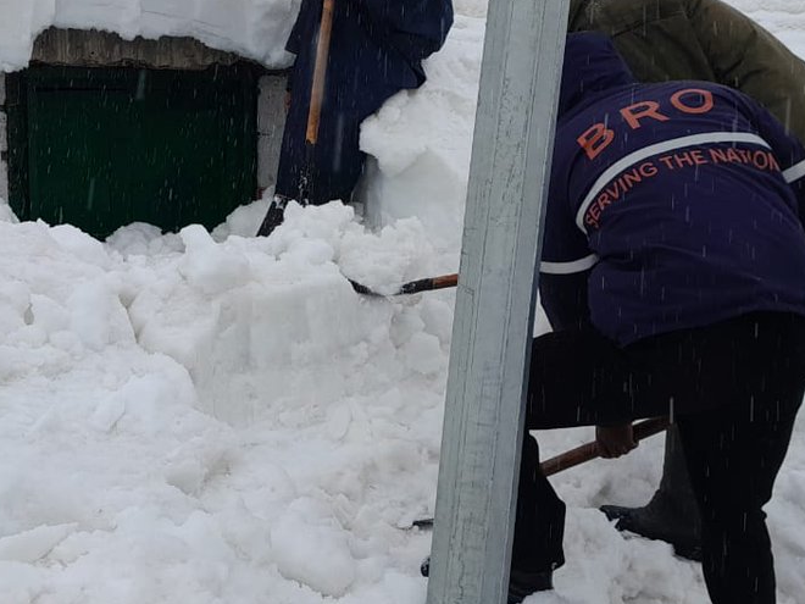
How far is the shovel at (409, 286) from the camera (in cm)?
333.4
